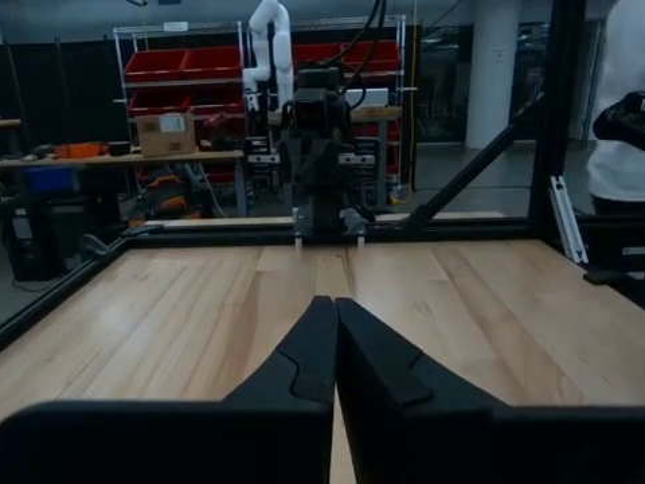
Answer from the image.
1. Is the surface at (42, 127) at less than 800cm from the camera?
yes
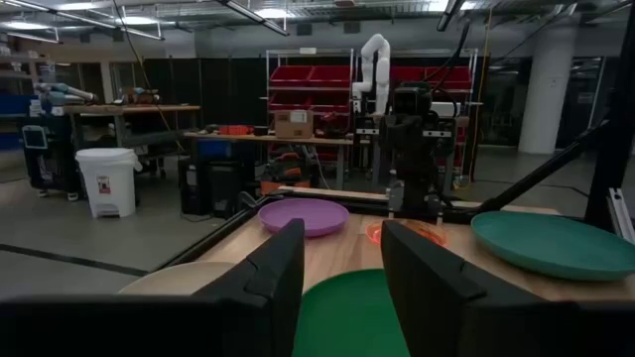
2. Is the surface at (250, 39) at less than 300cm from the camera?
no
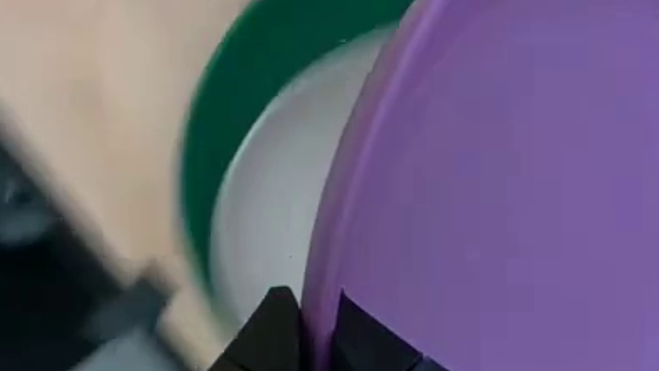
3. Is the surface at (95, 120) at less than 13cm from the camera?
no
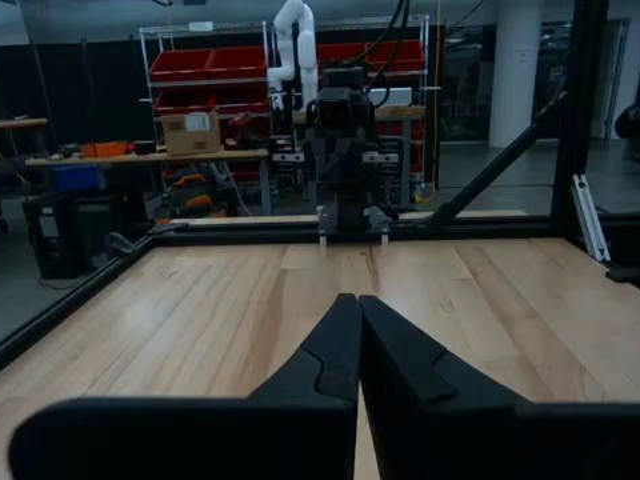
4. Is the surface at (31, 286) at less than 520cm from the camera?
yes
